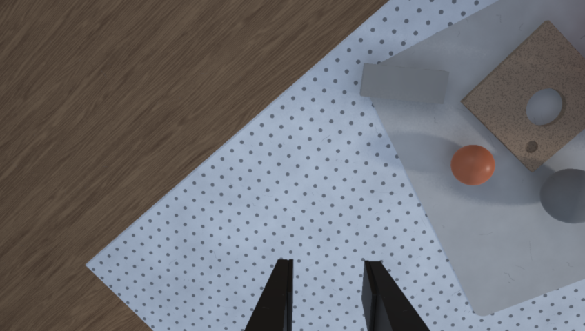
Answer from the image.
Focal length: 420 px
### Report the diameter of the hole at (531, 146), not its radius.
0.5 inches.

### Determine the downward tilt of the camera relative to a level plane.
73 degrees.

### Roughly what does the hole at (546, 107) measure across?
1.5 inches.

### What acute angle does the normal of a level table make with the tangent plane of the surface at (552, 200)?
27 degrees.

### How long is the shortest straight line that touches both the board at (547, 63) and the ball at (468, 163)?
0.8 inches.

